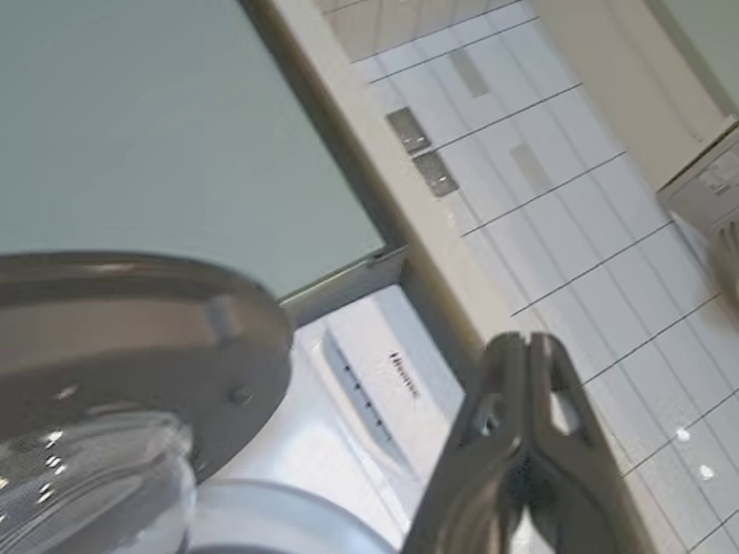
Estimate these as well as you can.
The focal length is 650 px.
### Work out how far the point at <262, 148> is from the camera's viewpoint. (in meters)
~0.770 m

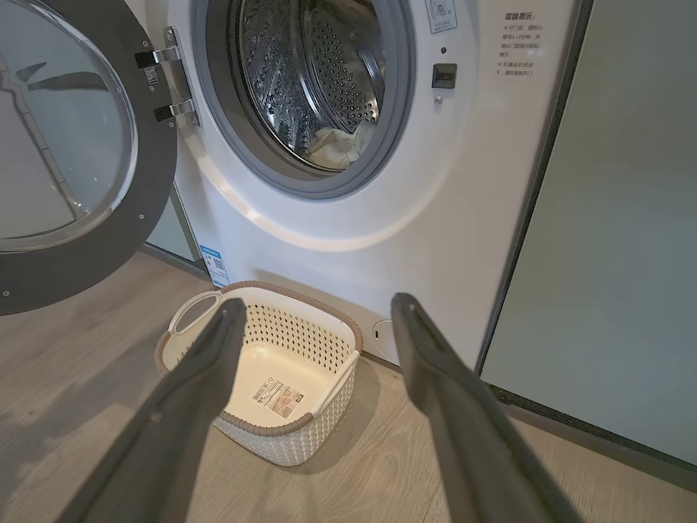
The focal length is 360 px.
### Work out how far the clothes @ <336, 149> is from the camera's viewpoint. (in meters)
~0.652 m

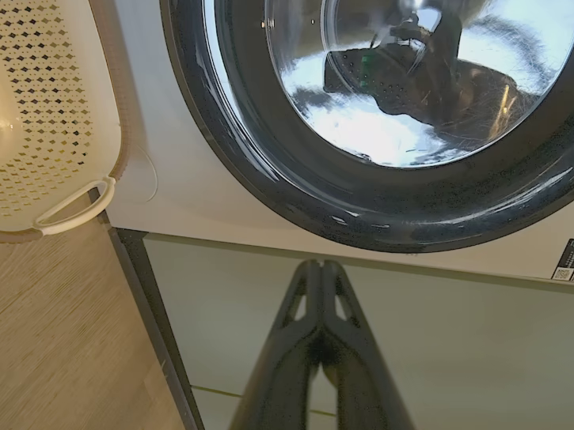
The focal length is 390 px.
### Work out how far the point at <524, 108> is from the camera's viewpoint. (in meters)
~0.378 m

